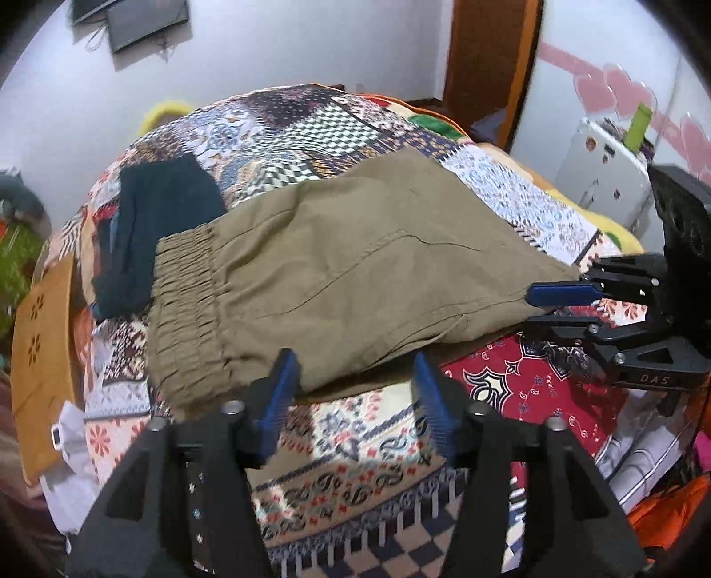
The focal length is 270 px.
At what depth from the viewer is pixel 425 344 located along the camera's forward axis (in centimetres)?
13.6

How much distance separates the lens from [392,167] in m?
0.359

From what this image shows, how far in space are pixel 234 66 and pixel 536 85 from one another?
5.113ft

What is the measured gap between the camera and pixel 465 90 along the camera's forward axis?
172.2 cm

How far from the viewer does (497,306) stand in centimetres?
16.1

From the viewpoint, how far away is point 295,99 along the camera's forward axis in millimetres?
582

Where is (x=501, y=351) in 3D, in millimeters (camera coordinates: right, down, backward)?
(93, 42, -155)

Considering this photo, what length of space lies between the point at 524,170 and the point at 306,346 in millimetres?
453

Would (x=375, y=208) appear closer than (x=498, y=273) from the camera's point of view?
No

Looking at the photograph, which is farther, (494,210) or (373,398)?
(494,210)

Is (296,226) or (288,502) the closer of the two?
(288,502)

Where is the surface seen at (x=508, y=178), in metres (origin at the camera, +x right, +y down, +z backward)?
(0.239, -0.171, -0.358)

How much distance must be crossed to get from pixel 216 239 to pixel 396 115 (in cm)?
51.8

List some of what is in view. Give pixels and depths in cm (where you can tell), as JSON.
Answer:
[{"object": "wooden board", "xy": [40, 355]}, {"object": "white suitcase", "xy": [609, 177]}, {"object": "patchwork quilt", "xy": [355, 453], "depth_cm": 12.0}]

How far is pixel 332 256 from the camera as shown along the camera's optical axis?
0.593 feet

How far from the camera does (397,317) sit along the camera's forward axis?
0.478ft

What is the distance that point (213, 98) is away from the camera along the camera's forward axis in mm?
1054

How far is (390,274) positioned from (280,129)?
22.98 inches
